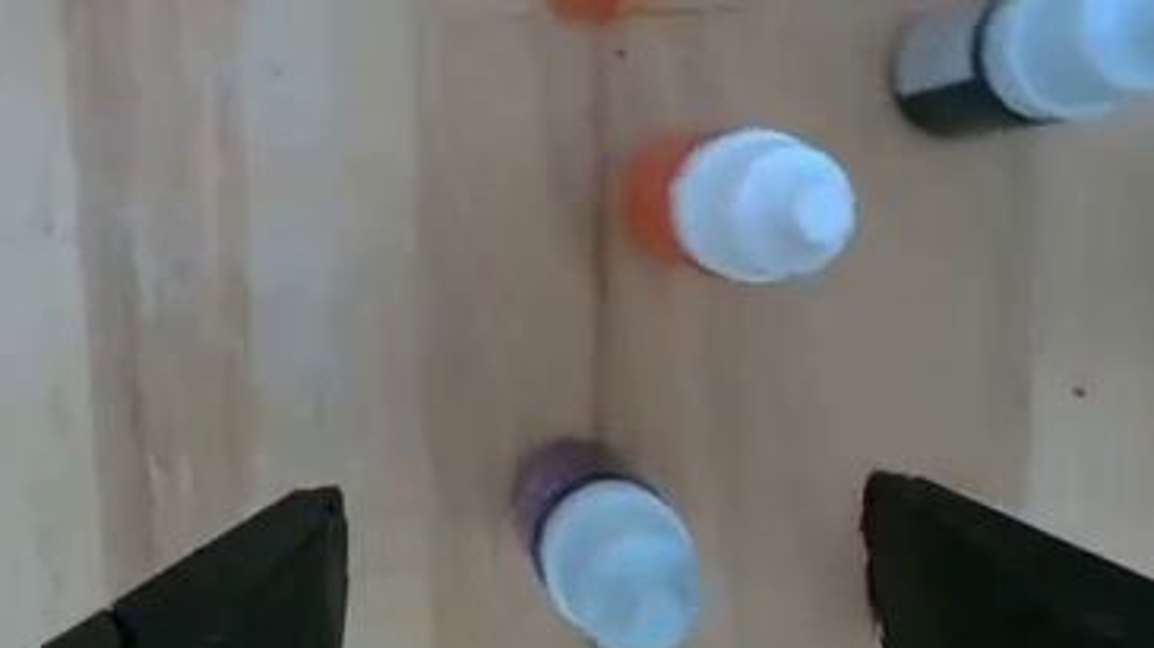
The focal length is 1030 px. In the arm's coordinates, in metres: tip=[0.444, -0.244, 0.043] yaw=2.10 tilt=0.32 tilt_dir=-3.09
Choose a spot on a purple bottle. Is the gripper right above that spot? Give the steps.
Purple bottle: at (611, 551)
Spot straight below the gripper: (567, 473)
Offset right in the picture: about 0.003 m
Offset up in the picture: about -0.006 m
Picture right, in the arm's axes = (cos(yaw), sin(yaw)) = (cos(2.10), sin(2.10)) = (-0.505, 0.863)
Picture up, in the arm's axes = (-sin(yaw), cos(yaw)) = (-0.863, -0.505)
Move = offset right * picture right + offset up * picture up = 0.003 * (-0.505, 0.863) + (-0.006) * (-0.863, -0.505) = (0.004, 0.006) m
New position = tip + move = (0.444, -0.244) + (0.004, 0.006) = (0.448, -0.238) m
Length of the move = sqrt(0.004^2 + 0.006^2) = 0.007 m
Lined up (within 0.02 m)? 0.007 < 0.02, so yes
